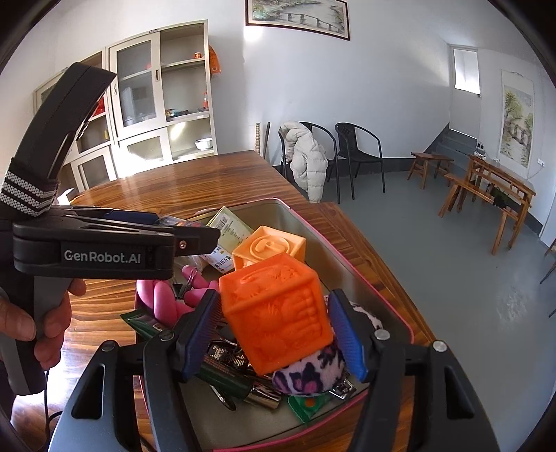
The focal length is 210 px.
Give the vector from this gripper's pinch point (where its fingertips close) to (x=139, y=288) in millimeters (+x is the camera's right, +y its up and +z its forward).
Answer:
(-112, -6, 20)

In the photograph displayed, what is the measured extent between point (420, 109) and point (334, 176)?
2099 millimetres

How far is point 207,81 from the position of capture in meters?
1.245

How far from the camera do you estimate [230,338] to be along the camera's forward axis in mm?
159

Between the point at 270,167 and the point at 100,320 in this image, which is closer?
the point at 100,320

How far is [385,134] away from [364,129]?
0.564 metres

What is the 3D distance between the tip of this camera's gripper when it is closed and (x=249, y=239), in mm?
98

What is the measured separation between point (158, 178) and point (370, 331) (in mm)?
705

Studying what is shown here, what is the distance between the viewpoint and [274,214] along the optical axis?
0.965 feet

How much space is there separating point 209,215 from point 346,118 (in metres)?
2.519

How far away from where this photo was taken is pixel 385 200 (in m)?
2.042

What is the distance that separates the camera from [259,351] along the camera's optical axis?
4.31 inches

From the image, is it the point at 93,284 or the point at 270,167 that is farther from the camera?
the point at 270,167

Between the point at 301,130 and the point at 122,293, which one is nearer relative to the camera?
the point at 122,293

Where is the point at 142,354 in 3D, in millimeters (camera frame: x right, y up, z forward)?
(-52, -46, 64)

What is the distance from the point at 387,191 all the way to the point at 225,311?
2.579m

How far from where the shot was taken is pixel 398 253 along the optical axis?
1366 millimetres

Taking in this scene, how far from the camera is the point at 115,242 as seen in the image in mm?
73

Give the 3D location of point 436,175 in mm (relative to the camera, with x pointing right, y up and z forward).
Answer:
(2689, 1027, 2649)

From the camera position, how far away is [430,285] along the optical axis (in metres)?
1.094

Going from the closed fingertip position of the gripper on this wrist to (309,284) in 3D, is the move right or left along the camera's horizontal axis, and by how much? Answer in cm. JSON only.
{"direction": "right", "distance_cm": 1.8}

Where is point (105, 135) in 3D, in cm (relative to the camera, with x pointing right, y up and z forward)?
(-151.8, 92.2, 131.6)

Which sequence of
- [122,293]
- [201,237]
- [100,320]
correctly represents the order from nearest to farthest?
[201,237] → [100,320] → [122,293]

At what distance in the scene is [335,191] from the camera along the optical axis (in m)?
2.181

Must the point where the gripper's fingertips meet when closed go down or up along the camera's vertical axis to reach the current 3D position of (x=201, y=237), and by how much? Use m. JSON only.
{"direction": "up", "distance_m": 0.037}

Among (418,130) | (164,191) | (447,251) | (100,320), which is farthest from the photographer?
(418,130)

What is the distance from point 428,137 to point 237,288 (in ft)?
13.605
